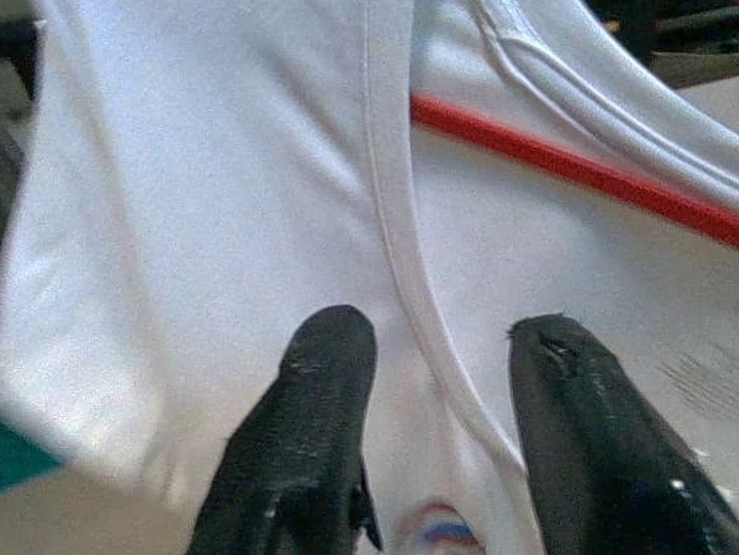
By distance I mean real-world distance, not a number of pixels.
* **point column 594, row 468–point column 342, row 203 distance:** 4.4 inches
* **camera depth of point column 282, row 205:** 6.6 inches
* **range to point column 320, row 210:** 6.4 inches
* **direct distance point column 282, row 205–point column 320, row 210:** 0.5 inches
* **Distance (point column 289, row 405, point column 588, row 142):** 4.3 inches
